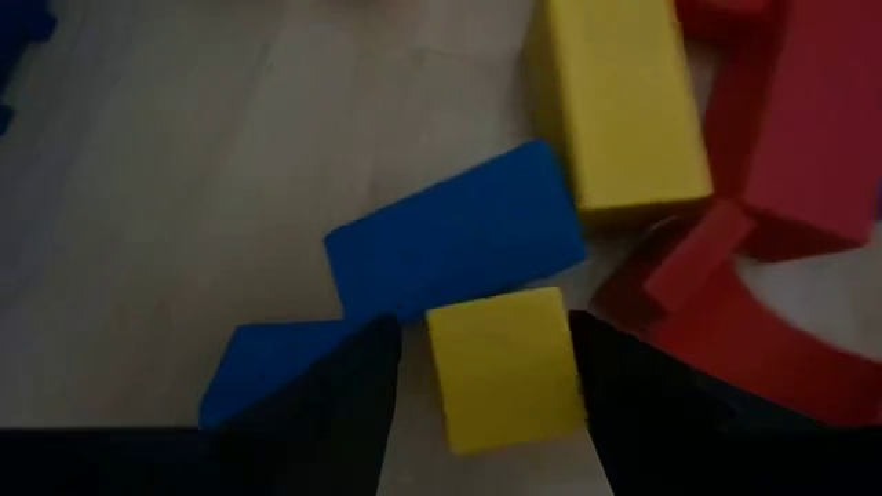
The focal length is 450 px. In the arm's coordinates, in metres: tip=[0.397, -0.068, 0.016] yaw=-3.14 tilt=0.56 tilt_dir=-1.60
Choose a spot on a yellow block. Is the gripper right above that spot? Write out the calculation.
Yellow block: pixel (500, 336)
Where the gripper would land: (485, 329)
Gap right in the picture: about 0.001 m
Gap up in the picture: about -0.002 m
Picture right, in the arm's axes = (cos(yaw), sin(yaw)) = (cos(-3.14), sin(-3.14)) = (-1.000, -0.002)
Picture up, in the arm's axes = (-sin(yaw), cos(yaw)) = (0.002, -1.000)
Move = gap right * picture right + gap up * picture up = 0.001 * (-1.000, -0.002) + (-0.002) * (0.002, -1.000) = (-0.001, 0.002) m
Goal = tip + move = (0.397, -0.068) + (-0.001, 0.002) = (0.396, -0.066) m
Length of the move = sqrt((-0.001)^2 + 0.002^2) = 0.002 m
Lined up (within 0.02 m)? 0.002 < 0.02, so yes
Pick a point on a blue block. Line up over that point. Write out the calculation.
Blue block: pixel (483, 234)
Where the gripper would land: (485, 329)
Gap right in the picture: about -0.001 m
Gap up in the picture: about 0.022 m
Picture right, in the arm's axes = (cos(yaw), sin(yaw)) = (cos(-3.14), sin(-3.14)) = (-1.000, -0.002)
Picture up, in the arm's axes = (-sin(yaw), cos(yaw)) = (0.002, -1.000)
Move = gap right * picture right + gap up * picture up = -0.001 * (-1.000, -0.002) + 0.022 * (0.002, -1.000) = (0.001, -0.022) m
Goal = tip + move = (0.397, -0.068) + (0.001, -0.022) = (0.398, -0.090) m
Length of the move = sqrt(0.001^2 + (-0.022)^2) = 0.022 m
Lined up already (within 0.02 m)? 0.022 >= 0.02, so no
